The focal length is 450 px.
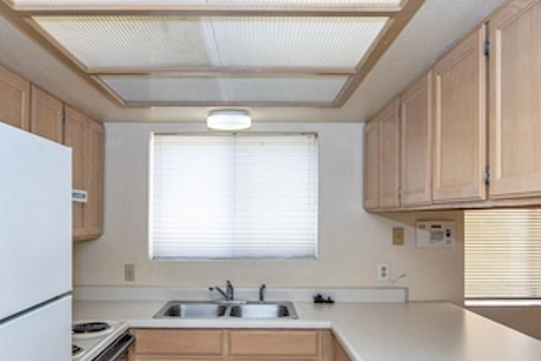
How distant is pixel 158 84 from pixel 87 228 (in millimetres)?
1164

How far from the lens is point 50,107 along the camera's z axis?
2.33 metres

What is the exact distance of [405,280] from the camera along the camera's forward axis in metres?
3.10

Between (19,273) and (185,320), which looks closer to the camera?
(19,273)

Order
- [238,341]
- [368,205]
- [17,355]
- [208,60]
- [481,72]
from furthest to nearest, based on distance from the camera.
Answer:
1. [368,205]
2. [238,341]
3. [208,60]
4. [481,72]
5. [17,355]

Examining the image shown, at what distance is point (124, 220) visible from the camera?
3.12 m

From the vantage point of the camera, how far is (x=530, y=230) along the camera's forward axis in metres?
3.46

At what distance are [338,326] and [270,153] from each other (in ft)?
4.44

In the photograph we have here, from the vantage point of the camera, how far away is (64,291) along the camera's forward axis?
150cm

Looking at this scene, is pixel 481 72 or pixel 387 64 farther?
pixel 387 64

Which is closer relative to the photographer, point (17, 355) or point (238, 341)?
point (17, 355)

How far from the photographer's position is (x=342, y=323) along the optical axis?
2419 mm

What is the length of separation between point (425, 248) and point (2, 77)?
2687 mm

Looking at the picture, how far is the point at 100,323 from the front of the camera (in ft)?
7.68

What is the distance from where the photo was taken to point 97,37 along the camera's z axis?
1636 mm

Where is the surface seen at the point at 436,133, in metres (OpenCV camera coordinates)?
(0.68, -0.18, 1.87)

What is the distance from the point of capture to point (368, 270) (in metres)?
3.12

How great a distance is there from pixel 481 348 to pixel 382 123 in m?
1.36

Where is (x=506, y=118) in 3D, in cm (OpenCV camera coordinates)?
(69, -18, 136)

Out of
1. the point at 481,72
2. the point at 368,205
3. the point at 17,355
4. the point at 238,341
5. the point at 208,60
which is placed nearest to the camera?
the point at 17,355

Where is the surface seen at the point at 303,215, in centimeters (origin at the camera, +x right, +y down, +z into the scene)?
(23, 26, 320)

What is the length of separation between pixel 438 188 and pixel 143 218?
2046mm

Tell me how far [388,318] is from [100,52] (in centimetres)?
201
